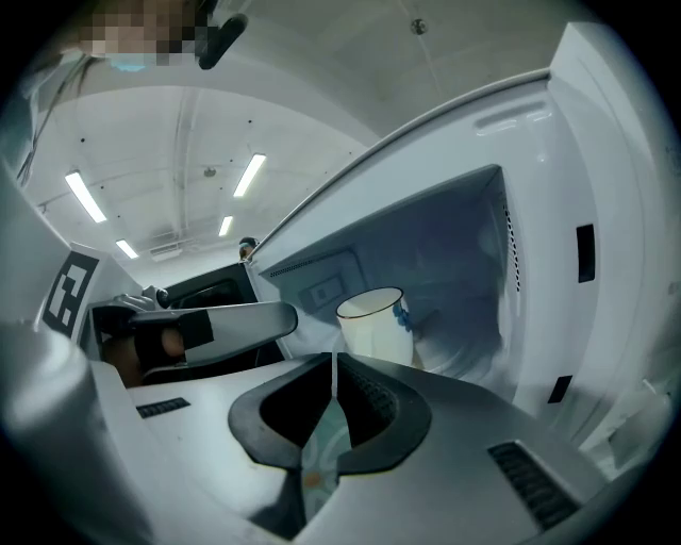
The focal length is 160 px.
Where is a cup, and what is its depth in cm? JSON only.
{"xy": [376, 324], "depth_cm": 13.8}
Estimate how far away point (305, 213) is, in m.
0.12
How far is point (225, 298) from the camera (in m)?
0.21
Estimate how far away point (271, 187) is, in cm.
392.5
